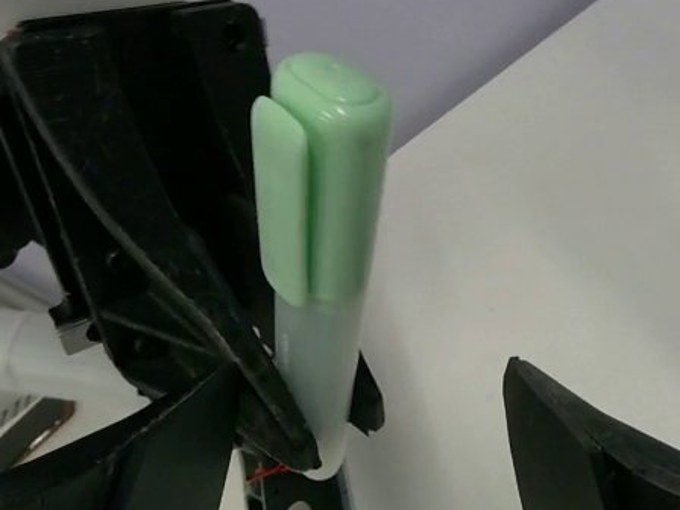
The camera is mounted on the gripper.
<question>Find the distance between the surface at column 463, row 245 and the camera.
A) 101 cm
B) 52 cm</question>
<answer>B</answer>
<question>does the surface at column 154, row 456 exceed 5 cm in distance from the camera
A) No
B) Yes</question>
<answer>B</answer>
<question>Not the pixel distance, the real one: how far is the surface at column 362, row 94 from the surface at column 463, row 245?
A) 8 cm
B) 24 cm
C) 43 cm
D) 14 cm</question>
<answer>C</answer>
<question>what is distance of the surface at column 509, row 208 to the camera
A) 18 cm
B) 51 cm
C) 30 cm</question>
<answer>B</answer>
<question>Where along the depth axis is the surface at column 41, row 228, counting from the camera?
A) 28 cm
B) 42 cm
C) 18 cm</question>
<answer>C</answer>
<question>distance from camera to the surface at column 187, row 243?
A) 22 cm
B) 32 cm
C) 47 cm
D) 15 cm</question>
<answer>D</answer>
